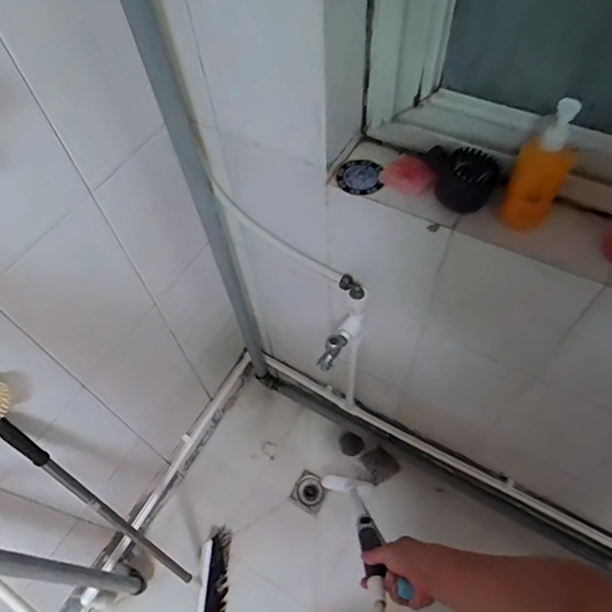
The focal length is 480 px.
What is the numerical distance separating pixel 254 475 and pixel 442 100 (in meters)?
1.185

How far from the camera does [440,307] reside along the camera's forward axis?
826 millimetres

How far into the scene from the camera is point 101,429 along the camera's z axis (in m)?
0.985

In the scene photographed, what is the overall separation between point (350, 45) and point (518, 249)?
0.362 meters

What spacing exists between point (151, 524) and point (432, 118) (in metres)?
1.271

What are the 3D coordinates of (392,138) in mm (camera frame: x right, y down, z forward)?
(132, -256, 728)

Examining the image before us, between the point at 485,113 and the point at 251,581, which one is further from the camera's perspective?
the point at 251,581

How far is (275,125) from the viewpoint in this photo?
0.692 meters

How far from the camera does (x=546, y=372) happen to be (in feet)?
2.628

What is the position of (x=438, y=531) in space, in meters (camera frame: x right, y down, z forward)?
(0.386, 0.660, 1.389)

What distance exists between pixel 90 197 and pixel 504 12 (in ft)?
1.933

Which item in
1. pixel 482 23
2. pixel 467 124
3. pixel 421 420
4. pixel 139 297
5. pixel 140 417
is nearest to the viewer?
pixel 482 23

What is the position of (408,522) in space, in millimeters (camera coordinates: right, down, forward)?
(305, 644, 1414)

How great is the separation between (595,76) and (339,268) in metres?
0.474

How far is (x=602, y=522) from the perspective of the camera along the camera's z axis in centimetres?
116.4

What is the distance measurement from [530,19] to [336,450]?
4.103 ft

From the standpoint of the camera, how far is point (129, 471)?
1.167 m

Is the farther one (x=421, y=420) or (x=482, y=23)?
(x=421, y=420)

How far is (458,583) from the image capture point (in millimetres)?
587

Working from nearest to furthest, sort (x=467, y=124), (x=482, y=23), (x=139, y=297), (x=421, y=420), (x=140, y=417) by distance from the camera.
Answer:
(x=482, y=23), (x=467, y=124), (x=139, y=297), (x=140, y=417), (x=421, y=420)

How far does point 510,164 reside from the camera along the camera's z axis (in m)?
0.632

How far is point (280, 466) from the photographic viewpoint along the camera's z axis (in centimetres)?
146.8
